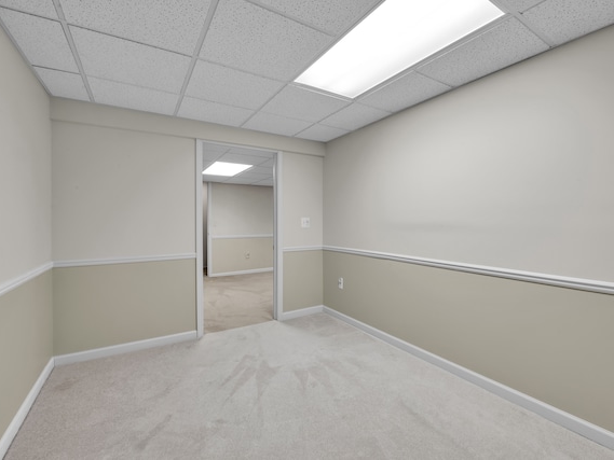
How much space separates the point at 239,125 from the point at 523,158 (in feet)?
9.10

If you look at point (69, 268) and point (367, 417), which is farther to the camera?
point (69, 268)

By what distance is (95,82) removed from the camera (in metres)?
2.32

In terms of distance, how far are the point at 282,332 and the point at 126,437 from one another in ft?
5.85

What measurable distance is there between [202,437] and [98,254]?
201cm

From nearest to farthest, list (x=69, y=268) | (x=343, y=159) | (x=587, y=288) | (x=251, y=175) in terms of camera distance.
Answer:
(x=587, y=288), (x=69, y=268), (x=343, y=159), (x=251, y=175)

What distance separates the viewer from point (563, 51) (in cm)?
171

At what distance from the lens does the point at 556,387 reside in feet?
5.73

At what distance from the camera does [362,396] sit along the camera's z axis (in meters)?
2.07

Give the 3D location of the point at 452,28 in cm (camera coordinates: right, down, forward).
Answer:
(88, -122, 167)

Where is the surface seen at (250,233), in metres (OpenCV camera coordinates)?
(-1.42, 0.08, 7.37)

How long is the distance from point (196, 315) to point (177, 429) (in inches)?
59.8

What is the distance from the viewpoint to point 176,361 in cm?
271

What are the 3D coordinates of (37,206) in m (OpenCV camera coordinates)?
(-2.08, -0.18, 2.30)

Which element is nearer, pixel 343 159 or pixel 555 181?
pixel 555 181

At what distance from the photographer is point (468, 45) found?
5.72 ft

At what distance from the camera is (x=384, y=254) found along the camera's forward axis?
3032 millimetres

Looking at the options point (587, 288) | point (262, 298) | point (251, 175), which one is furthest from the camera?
point (251, 175)

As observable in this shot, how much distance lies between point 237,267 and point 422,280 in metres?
5.39

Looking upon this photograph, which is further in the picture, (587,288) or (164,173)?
(164,173)

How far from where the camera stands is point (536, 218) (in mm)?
1838

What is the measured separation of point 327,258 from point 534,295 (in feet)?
8.15

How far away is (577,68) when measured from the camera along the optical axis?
1.66 m
